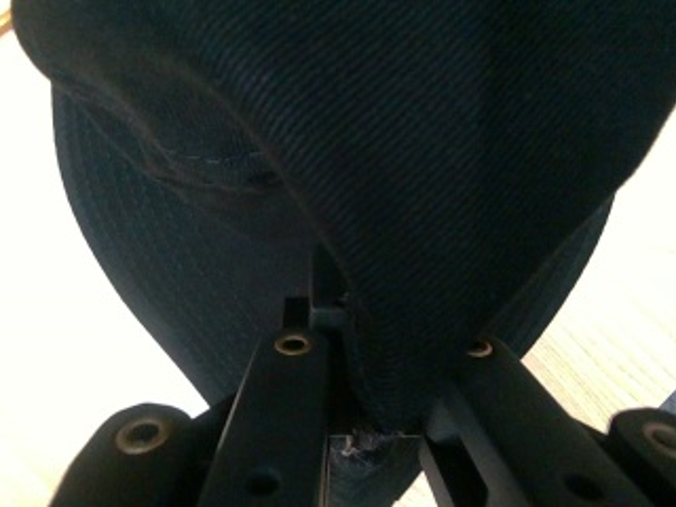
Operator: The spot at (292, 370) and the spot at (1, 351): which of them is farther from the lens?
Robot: the spot at (1, 351)
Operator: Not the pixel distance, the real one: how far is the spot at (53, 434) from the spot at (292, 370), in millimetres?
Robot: 189 millimetres
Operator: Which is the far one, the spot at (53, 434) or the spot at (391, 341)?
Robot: the spot at (53, 434)
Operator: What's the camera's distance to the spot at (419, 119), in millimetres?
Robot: 65 millimetres
